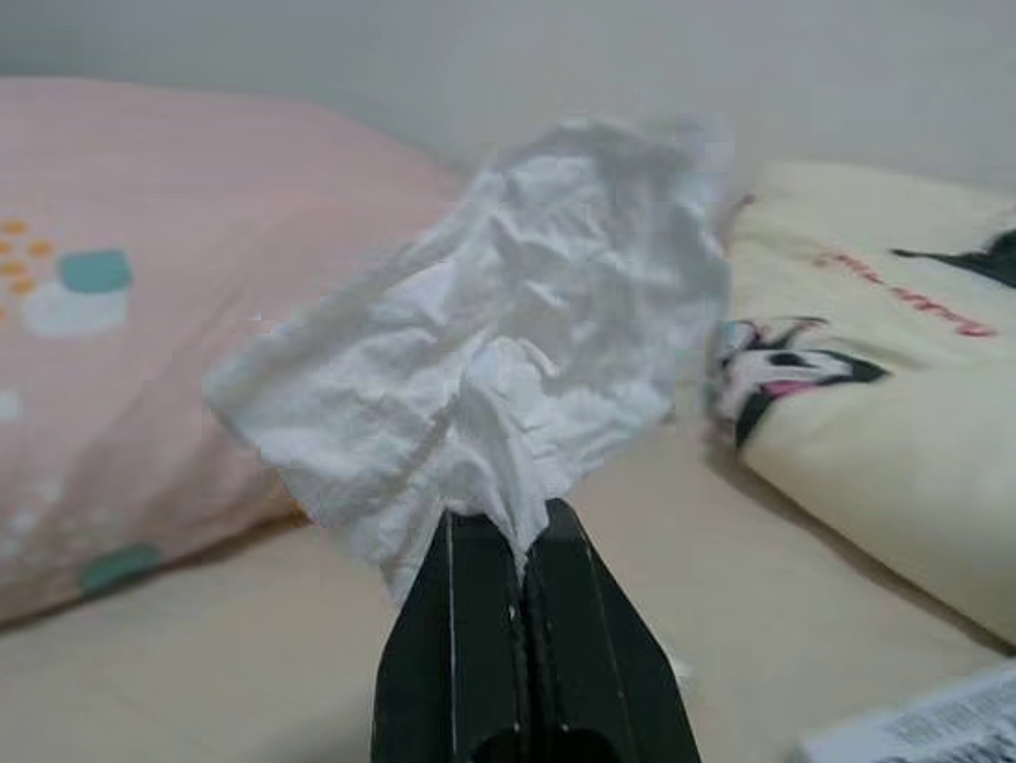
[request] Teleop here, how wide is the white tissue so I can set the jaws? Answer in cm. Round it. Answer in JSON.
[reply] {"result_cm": 4}
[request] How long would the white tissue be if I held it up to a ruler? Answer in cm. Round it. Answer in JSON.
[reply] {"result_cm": 7}
